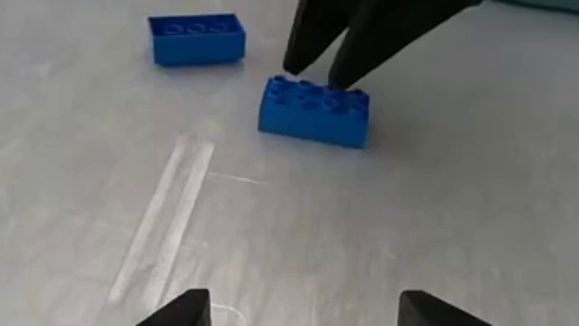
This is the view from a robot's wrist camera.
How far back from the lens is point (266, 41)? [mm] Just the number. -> 433
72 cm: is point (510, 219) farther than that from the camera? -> no
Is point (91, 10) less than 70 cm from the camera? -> yes
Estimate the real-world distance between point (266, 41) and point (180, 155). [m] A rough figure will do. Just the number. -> 0.16
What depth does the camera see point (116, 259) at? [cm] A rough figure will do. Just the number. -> 25
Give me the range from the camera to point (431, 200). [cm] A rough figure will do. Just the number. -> 31
